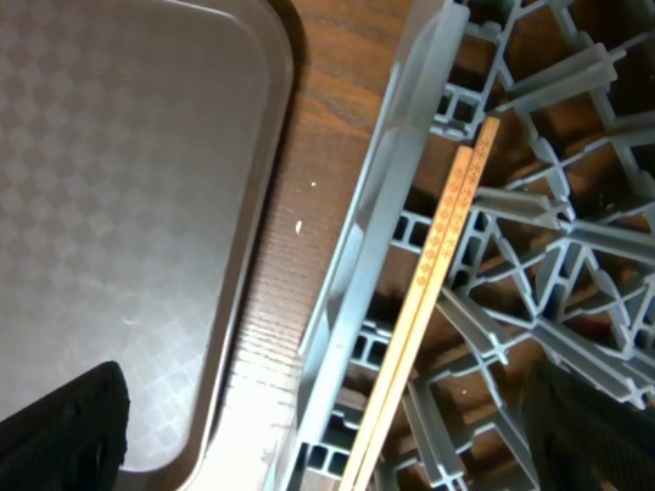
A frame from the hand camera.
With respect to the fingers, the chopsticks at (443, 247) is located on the right.
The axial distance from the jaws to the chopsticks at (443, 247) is 13.7 centimetres.
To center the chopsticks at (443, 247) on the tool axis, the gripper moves 6.3 centimetres right and 3.4 centimetres down.
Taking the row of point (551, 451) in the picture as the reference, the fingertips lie above it.
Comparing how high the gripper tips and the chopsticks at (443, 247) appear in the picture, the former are lower.
